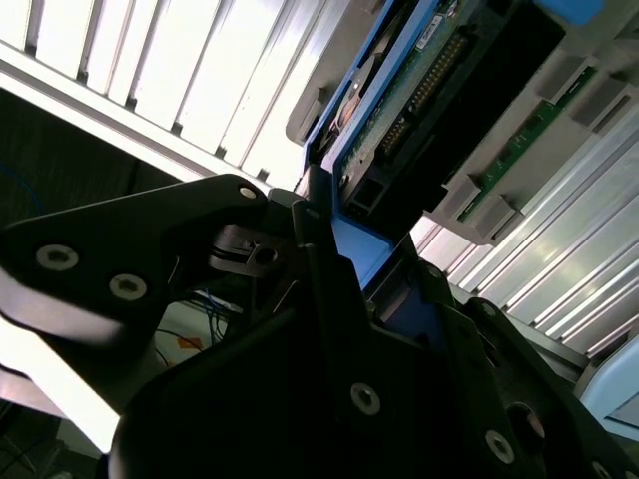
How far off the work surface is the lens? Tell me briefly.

The camera is 0.318 meters above the work surface.

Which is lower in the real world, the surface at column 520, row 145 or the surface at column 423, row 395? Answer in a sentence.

Of the surface at column 520, row 145 and the surface at column 423, row 395, the surface at column 520, row 145 is lower.

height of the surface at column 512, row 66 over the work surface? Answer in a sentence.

The surface at column 512, row 66 is 0.206 meters above the work surface.

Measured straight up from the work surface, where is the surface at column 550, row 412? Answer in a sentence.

Measured up from the work surface, the surface at column 550, row 412 is at 0.260 meters.

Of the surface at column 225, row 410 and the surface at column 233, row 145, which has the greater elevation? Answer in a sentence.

Of the surface at column 225, row 410 and the surface at column 233, row 145, the surface at column 225, row 410 is higher.

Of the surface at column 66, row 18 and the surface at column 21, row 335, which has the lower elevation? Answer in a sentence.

The one that's lower is the surface at column 66, row 18.

